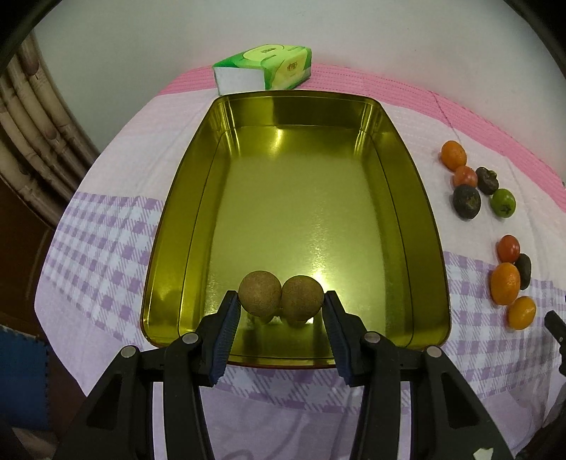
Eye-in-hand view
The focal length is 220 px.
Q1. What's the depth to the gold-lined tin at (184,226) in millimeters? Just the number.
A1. 154

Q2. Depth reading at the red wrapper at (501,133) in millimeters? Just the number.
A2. not found

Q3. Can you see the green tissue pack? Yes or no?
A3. yes

